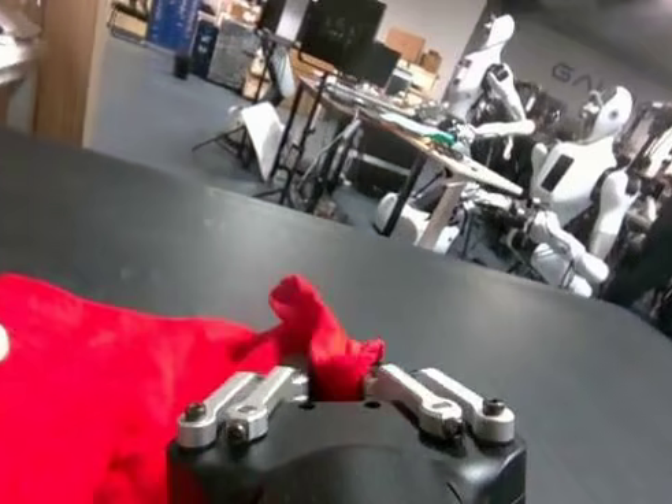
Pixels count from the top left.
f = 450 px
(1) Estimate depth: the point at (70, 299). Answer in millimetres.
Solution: 271 millimetres.
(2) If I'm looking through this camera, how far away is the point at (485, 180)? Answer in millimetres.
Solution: 1632 millimetres.
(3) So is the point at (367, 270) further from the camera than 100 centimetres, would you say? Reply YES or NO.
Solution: NO.
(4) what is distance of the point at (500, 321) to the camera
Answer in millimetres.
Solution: 552 millimetres.
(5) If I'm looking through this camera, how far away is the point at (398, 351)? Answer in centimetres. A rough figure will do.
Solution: 40 centimetres.
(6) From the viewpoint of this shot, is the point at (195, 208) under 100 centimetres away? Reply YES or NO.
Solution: YES.
